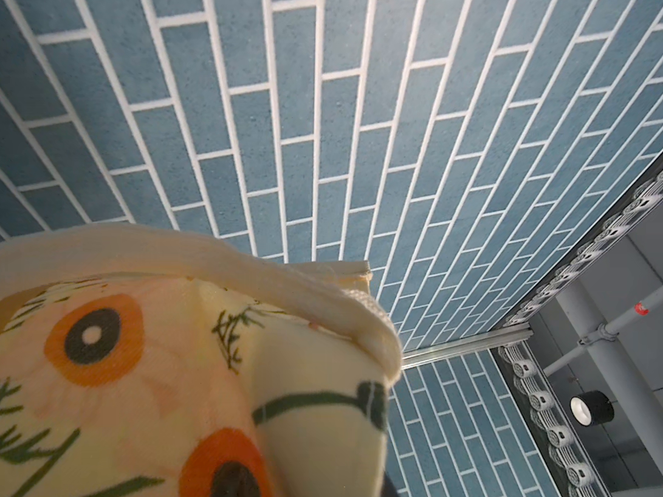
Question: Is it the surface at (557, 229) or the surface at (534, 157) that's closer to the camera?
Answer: the surface at (534, 157)

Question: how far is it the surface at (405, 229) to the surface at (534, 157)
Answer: 17.9 centimeters

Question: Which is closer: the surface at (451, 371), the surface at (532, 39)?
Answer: the surface at (532, 39)

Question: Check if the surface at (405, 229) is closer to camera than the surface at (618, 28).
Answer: nope

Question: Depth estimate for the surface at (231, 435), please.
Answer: 9.5 centimeters

